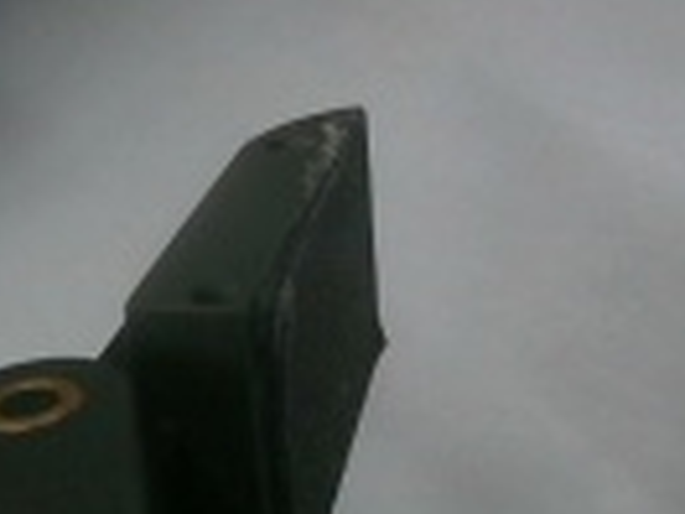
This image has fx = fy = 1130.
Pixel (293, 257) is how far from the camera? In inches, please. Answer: 3.0
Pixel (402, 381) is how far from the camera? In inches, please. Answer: 5.1
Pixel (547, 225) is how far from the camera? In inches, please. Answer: 5.1
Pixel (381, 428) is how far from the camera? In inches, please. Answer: 5.0
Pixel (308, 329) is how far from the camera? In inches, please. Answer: 3.1
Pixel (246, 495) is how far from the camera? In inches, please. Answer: 2.9
